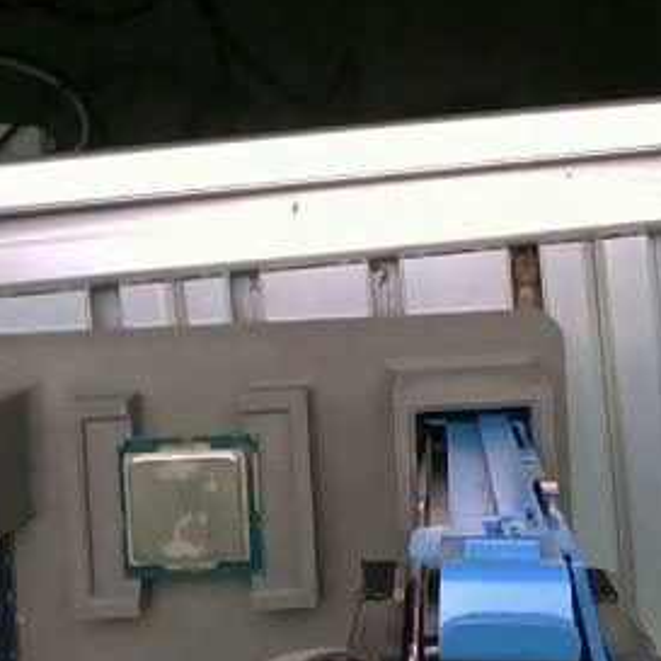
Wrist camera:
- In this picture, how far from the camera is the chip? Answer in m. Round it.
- 0.25 m
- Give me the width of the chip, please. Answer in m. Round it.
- 0.04 m
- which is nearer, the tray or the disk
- the disk
